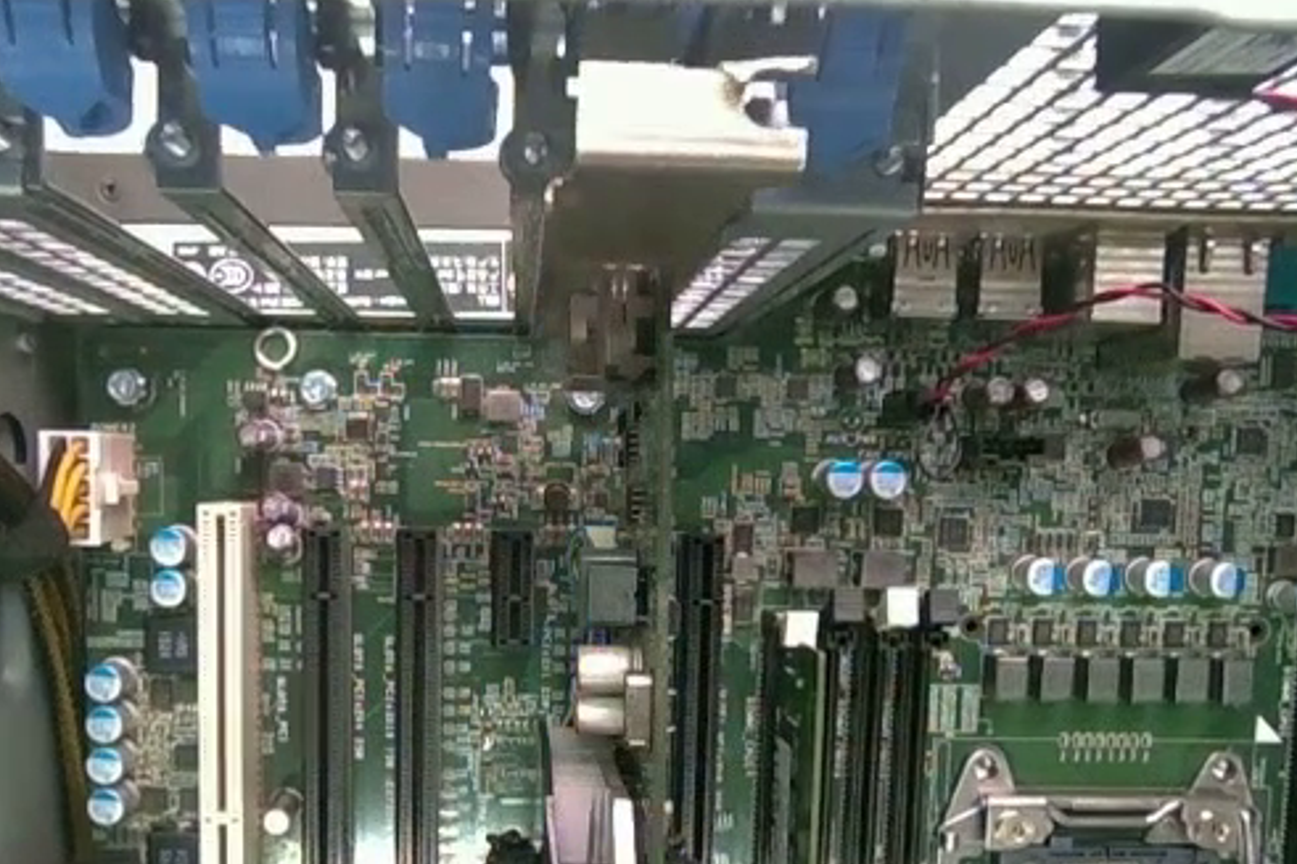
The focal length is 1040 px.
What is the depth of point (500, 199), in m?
0.130
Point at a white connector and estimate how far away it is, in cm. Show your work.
Pixel: (106, 495)
Opposite edges: (88, 432), (88, 545)
Span in pixels = 545 - 432 = 113 px
True span ~ 2.3 cm
Distance = focal length * true span / span in pixels = 1040 * 2.3 / 113 = 21.2 cm
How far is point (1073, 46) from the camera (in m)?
0.120
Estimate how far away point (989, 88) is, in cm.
13.3
